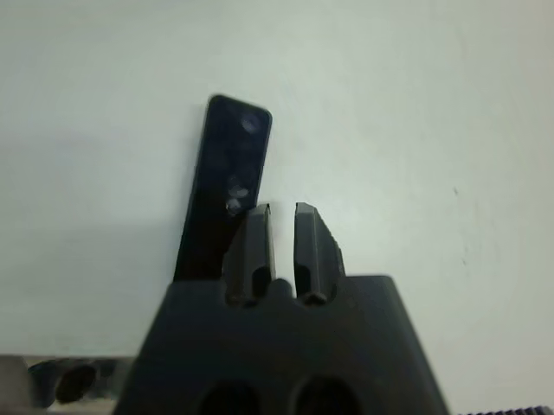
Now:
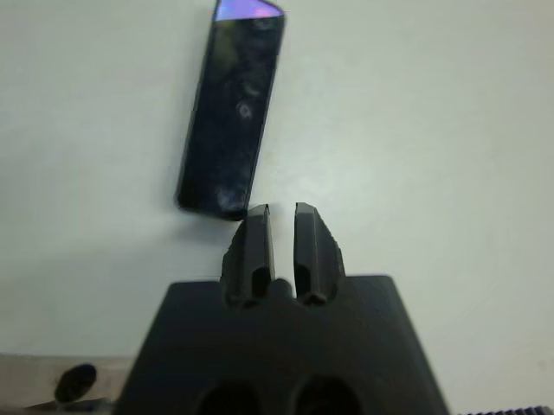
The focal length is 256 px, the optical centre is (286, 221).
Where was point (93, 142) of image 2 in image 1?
[11, 191]
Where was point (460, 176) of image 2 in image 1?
[416, 273]
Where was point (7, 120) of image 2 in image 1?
out of view
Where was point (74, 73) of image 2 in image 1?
[10, 129]
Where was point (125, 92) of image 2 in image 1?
[51, 150]
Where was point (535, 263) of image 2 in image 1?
[507, 380]
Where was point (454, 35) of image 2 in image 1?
[429, 127]
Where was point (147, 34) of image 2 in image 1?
[86, 100]
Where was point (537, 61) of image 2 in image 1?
[539, 160]
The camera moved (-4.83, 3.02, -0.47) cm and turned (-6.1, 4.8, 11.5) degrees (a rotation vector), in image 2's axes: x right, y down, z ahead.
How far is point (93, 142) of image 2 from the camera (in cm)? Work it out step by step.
Match in image 1: (11, 191)
Lens distortion: too large to triangulate
Depth by eye ≈ 9.4 cm
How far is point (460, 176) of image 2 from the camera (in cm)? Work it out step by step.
Match in image 1: (416, 273)
Lens distortion: small
Corrected for the turn = (416, 273) rotated by (6.1, -4.8, -11.5) degrees = (394, 220)
Parallax in x = 394 − 460 = -66 px
Pixels from centre = 394 − 286 = 108 px
Depth = (focal length × move right − pixels from centre × move ahead) ÷ parallax = (256 × (-4.83) − 108 × (-0.47)) ÷ (-66) = (-1236.48 − (-50.76)) ÷ (-66) = -1185.72 ÷ (-66) = 18.0 cm
